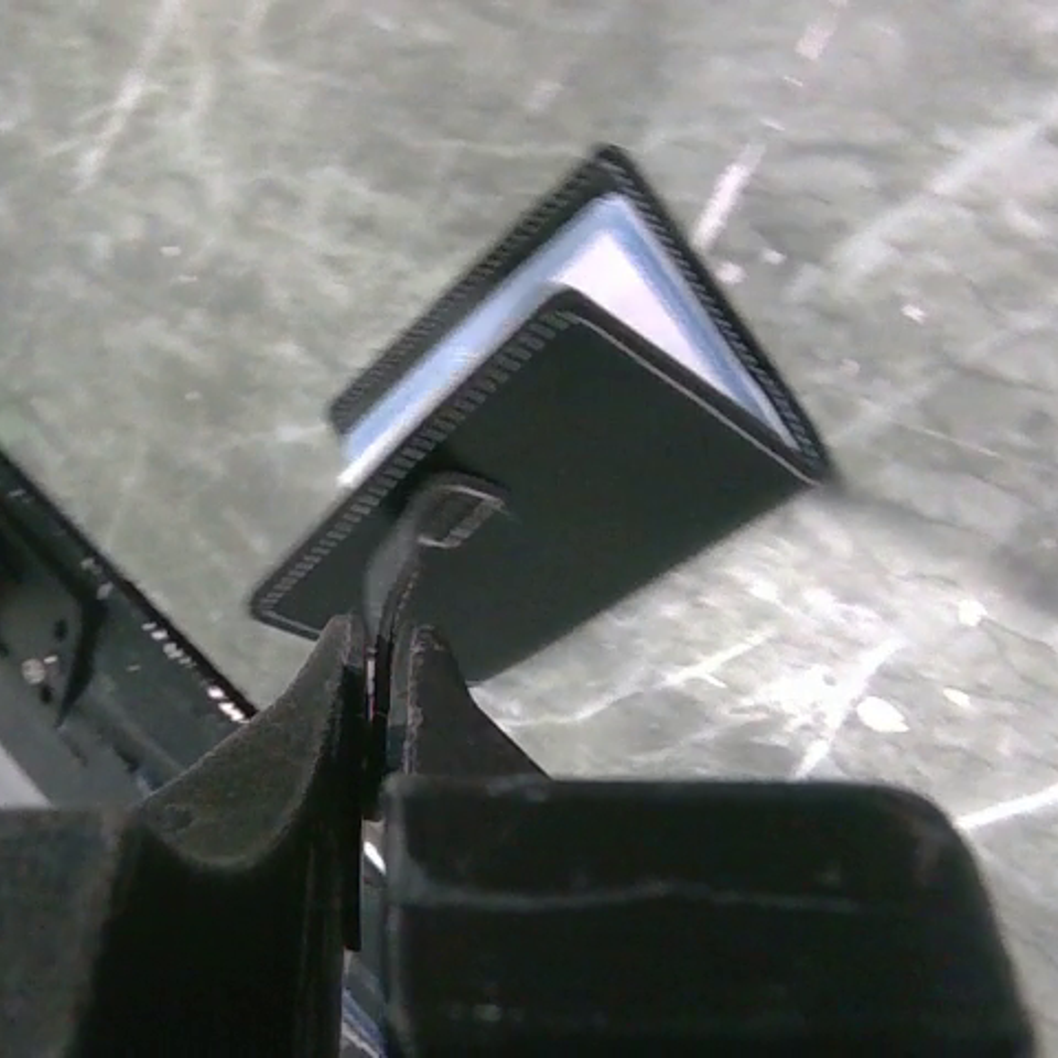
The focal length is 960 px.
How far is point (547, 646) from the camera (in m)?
0.24
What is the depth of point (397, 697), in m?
0.11
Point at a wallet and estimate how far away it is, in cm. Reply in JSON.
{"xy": [605, 430], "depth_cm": 17.5}
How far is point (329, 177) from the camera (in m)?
0.25
